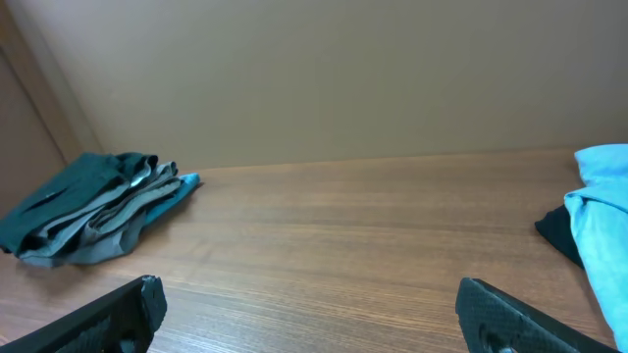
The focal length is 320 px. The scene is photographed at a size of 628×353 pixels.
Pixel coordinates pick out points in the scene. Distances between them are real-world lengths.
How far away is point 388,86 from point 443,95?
3.62 inches

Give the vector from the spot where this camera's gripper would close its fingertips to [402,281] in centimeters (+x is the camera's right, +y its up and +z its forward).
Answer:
(9.8, -7.8, 24.3)

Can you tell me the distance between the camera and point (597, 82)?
0.44m

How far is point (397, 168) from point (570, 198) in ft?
0.87

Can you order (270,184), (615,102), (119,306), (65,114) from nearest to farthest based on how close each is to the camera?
(119,306) < (615,102) < (270,184) < (65,114)

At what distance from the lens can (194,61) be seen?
0.67 metres

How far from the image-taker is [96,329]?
0.218 feet

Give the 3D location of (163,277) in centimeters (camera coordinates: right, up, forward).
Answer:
(-20.8, -14.3, 44.7)

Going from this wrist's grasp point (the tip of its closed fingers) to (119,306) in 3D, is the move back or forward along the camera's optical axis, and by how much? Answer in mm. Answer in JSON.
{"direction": "back", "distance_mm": 21}

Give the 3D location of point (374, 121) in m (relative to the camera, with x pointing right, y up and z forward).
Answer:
(0.119, 0.102, 0.596)

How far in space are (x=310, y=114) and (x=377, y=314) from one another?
42.3 cm

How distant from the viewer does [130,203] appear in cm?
56.4

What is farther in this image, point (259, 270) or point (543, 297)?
point (259, 270)

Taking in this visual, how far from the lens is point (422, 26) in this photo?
1.601 ft

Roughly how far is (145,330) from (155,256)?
1.538 ft

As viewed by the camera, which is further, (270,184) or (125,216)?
(270,184)

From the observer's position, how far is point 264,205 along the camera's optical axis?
56.8 cm

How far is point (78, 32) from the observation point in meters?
0.75

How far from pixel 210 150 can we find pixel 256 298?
50.7cm

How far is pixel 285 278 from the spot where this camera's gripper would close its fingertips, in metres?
0.31

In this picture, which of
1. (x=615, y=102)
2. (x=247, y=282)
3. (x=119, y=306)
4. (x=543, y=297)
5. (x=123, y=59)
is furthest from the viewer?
(x=123, y=59)

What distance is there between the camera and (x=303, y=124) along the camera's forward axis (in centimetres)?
65.4

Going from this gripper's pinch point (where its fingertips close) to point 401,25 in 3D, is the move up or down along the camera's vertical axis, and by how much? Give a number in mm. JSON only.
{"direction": "up", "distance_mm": 270}

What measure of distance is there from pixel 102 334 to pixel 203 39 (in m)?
0.67

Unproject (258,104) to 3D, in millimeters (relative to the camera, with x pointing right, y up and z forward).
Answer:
(-110, 150, 670)

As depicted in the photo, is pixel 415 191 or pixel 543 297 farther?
pixel 415 191

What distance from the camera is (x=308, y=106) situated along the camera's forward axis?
63.1cm
